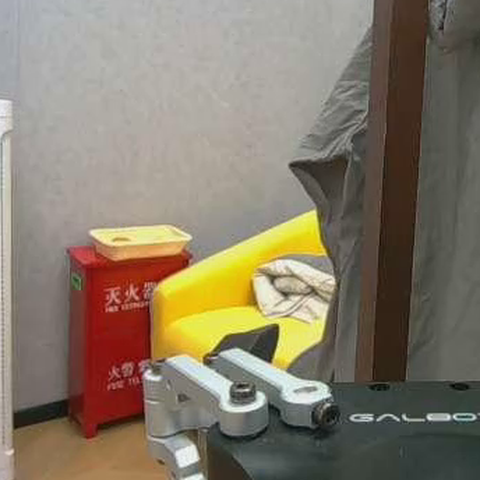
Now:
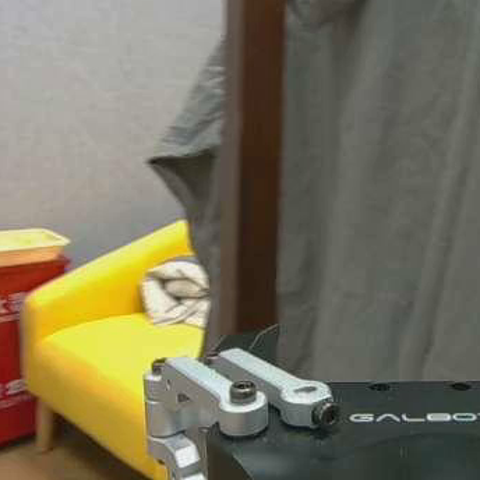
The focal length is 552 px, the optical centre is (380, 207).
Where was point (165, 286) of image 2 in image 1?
[274, 282]
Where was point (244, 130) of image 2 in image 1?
[386, 140]
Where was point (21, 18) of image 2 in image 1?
[157, 38]
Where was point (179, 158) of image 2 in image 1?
[315, 162]
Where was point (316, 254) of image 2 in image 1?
[440, 250]
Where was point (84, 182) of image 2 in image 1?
[204, 184]
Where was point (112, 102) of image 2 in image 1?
[230, 112]
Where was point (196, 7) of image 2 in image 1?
[305, 23]
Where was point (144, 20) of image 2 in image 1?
[260, 36]
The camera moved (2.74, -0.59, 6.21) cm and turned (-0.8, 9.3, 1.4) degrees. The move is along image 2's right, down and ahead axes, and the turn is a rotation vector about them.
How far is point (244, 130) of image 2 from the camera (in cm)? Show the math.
In image 1: (386, 140)
Lens distortion: small
With the camera's turn undone = (386, 140) rotated by (0.8, -9.3, -1.4) degrees = (294, 132)
Disparity in x = 294 − 244 = 50 px
Pixels from centre = 294 − 380 = -86 px
Depth = (focal length × move right − pixels from centre × move ahead) / disparity = (552 × 2.74 − (-86) × 6.21) / 50 = (1512.48 − (-534.06)) / 50 = 2046.54 / 50 = 40.9 cm
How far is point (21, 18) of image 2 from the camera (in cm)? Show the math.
In image 1: (157, 38)
Lens distortion: too large to triangulate
Depth by eye ≈ 172.8 cm
